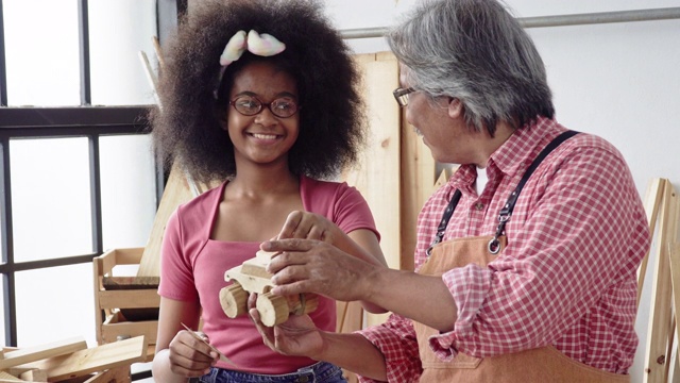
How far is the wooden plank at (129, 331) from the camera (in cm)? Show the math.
Edges: (101, 332), (156, 332)
Actual size: about 17.1 cm
Size in pixels = 156 - 101 = 55 px
Focal length: about 830 px
Distance = focal length * actual size / size in pixels = 830 * 17.1 / 55 = 258.1 cm
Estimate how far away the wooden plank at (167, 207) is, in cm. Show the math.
Edges: (184, 171), (148, 277)
Actual size: about 39.3 cm
Size in pixels = sqrt((184 - 148)^2 + (277 - 171)^2) = 112 px
Distance = focal length * actual size / size in pixels = 830 * 39.3 / 112 = 291.2 cm
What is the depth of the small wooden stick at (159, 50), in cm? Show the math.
Edges: (154, 35), (163, 68)
Actual size: about 12.8 cm
Size in pixels = sqrt((163 - 154)^2 + (68 - 35)^2) = 34 px
Distance = focal length * actual size / size in pixels = 830 * 12.8 / 34 = 312.5 cm
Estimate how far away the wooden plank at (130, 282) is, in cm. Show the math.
Edges: (101, 283), (159, 282)
Actual size: about 18.1 cm
Size in pixels = sqrt((159 - 101)^2 + (283 - 282)^2) = 58 px
Distance = focal length * actual size / size in pixels = 830 * 18.1 / 58 = 259.0 cm
